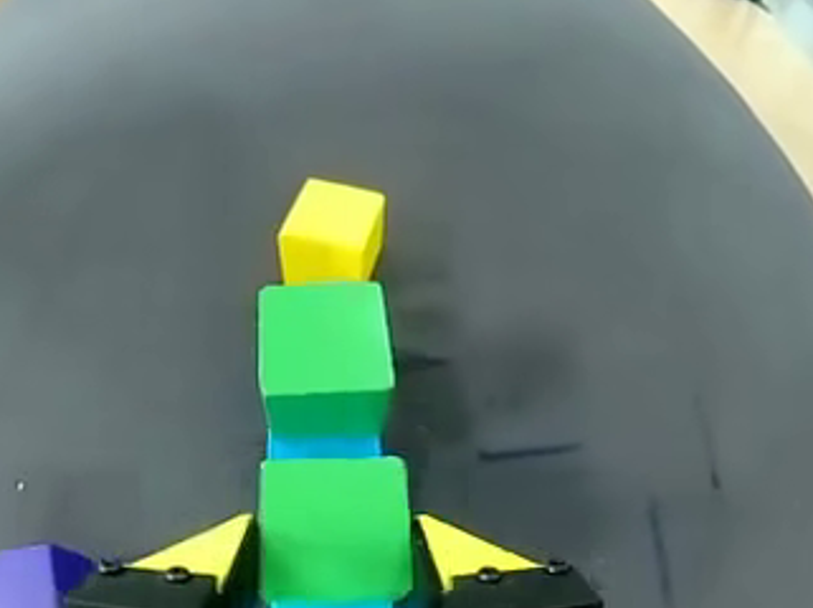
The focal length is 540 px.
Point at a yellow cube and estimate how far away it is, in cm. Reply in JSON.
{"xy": [327, 239], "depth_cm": 17.8}
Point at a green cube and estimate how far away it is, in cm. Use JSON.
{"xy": [333, 518], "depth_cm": 9.8}
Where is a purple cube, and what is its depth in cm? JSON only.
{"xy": [18, 586], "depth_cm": 11.3}
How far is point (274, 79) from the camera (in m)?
0.278
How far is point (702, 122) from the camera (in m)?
0.281
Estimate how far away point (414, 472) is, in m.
0.167
